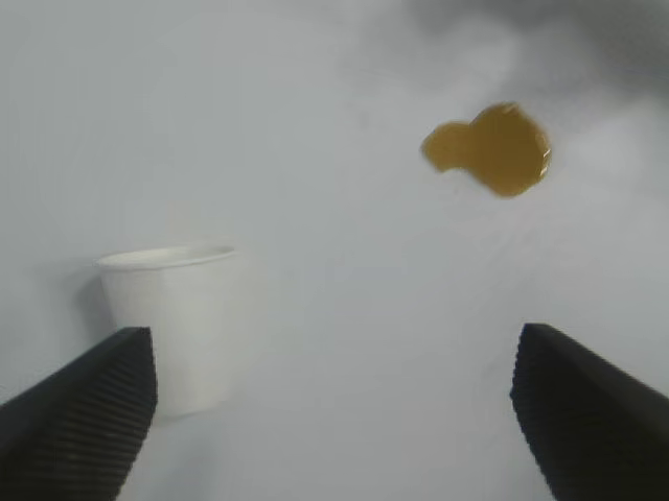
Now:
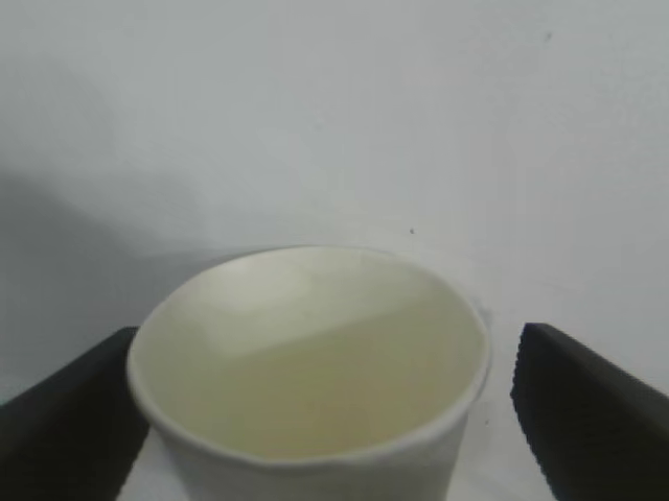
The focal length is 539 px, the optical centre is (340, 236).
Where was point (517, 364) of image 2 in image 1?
on the gripper
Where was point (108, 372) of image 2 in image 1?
on the gripper
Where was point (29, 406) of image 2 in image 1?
on the gripper
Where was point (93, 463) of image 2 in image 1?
on the gripper
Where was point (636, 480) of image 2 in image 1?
on the gripper
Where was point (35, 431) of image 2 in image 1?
on the gripper
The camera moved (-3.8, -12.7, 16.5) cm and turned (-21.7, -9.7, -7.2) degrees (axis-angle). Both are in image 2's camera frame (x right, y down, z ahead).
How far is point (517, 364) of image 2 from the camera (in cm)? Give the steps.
Same point in image 1: it moves with the camera, so can't triangulate
Depth ~ 12.3 cm
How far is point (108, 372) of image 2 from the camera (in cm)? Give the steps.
Same point in image 1: it moves with the camera, so can't triangulate
Depth ~ 10.1 cm
